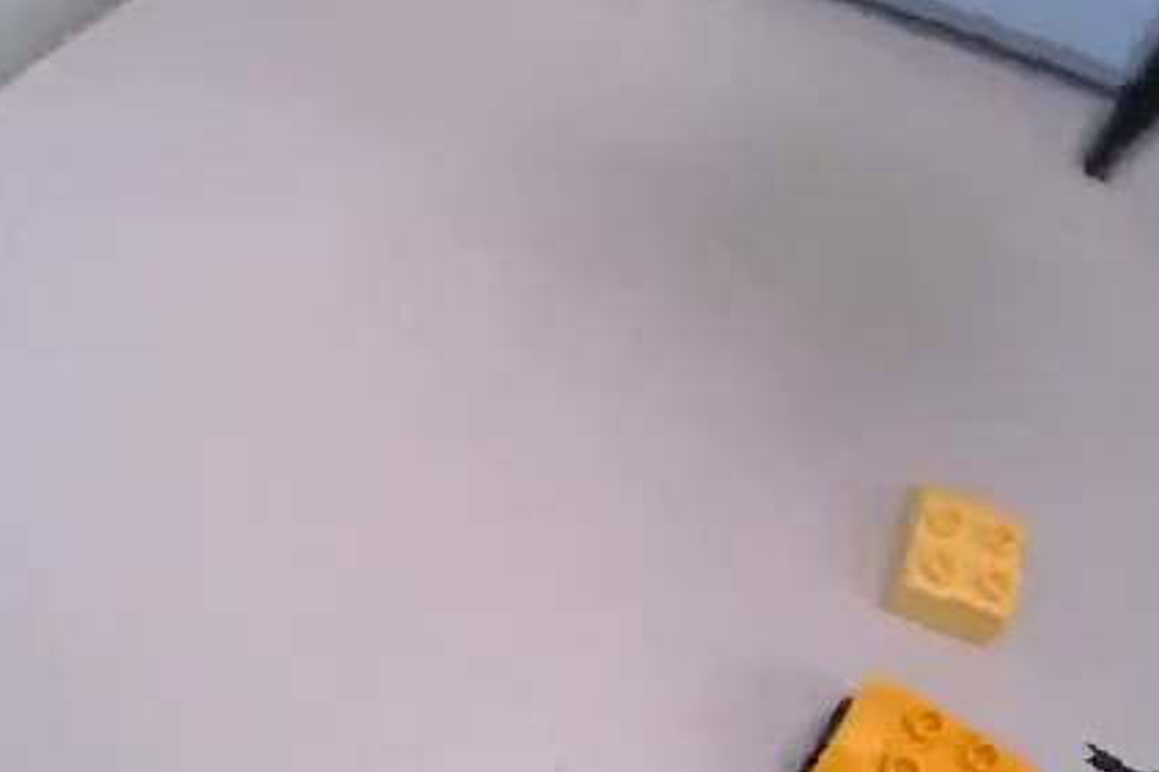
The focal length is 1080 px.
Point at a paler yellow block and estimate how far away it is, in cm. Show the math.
Position in the image: (959, 564)
Edge pixels: (944, 631), (977, 500)
Size in the image = sqrt((977 - 944)**2 + (631 - 500)**2) = 135 px
Physical size ~ 4.1 cm
Distance from the camera = focal length * physical size / size in the image = 1080 * 4.1 / 135 = 32.8 cm
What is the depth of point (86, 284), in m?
0.374
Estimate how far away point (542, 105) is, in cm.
44.7
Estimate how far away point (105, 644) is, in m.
0.299
